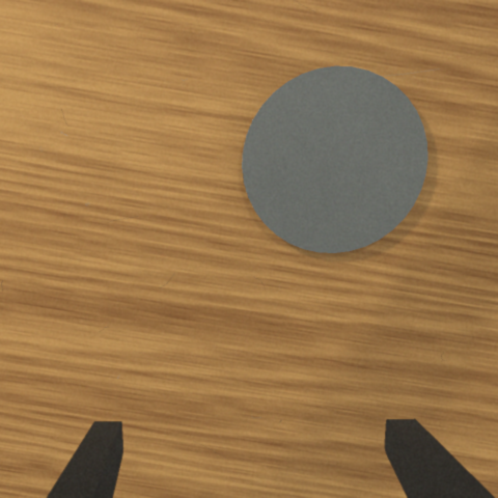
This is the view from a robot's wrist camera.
Operator: In the direction the gripper is pointing, how far off is the coaster at pixel <334, 159>?
Robot: 11.7 cm ahead.
Operator: In the direction the gripper is pointing, how far off is the surface at <328, 273>?
Robot: 12.0 cm ahead.
Operator: In the direction the gripper is pointing, how far off is the surface at <335, 57>?
Robot: 12.3 cm ahead.
Operator: Please state the horizontal and vertical adjustment that aligns the gripper's axis with the coaster at pixel <334, 159>.
Robot: Move 4.6 cm right and 6.6 cm up to align with the coaster at pixel <334, 159>.
Operator: How much do I need to move up or down, in my own frame, to center the gripper on the surface at <335, 57>?
Robot: Estimate: 11.1 cm up.
Operator: Sideways and up-down adjustment to point the claw at the surface at <328, 273>?
Robot: 4.6 cm right and 1.1 cm up in the end effector's frame.
